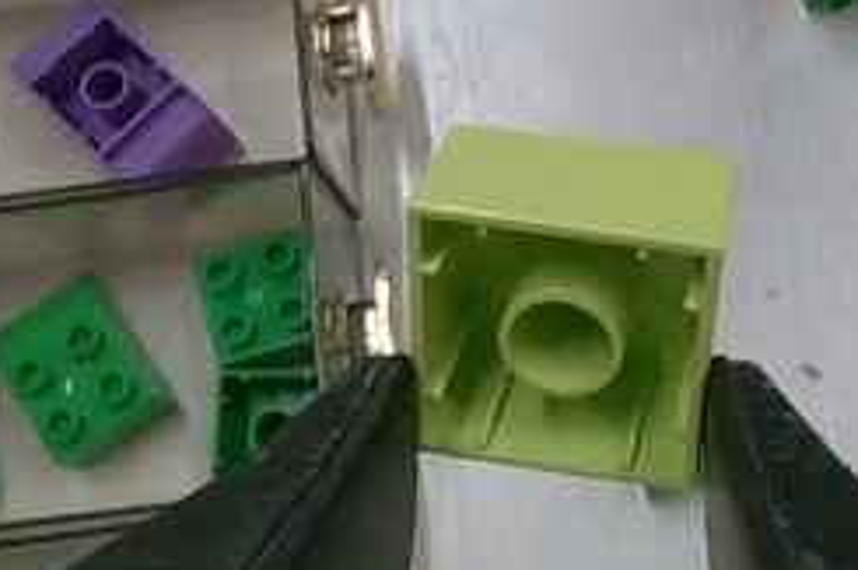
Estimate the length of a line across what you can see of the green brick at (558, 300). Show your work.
Physical size ≈ 3.6 cm
Opposite edges: (537, 467), (579, 141)
Apparent size = √((579 − 537)² + (467 − 141)²) = 329 px
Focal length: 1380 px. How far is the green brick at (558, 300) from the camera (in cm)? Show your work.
Depth = focal length × physical size ÷ apparent size = 1380 × 3.6 ÷ 329 = 15.1 cm
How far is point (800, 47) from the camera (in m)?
0.401
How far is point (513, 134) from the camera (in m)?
0.149
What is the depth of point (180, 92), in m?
0.377
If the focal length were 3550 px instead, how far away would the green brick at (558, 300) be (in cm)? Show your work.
Depth = focal length × physical size ÷ apparent size = 3550 × 3.6 ÷ 329 = 38.8 cm
